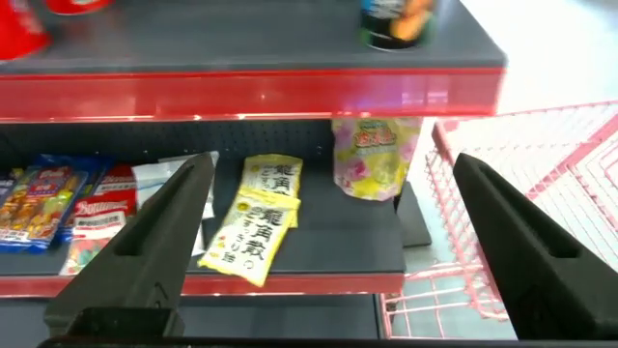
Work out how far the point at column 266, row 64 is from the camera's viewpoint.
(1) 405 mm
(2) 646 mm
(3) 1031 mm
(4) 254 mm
4
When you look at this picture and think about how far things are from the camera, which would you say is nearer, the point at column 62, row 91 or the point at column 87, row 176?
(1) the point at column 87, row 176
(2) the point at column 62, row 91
2
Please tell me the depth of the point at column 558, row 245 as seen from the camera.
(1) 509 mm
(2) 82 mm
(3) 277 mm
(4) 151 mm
2
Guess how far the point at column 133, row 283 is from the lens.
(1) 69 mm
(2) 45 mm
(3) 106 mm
1
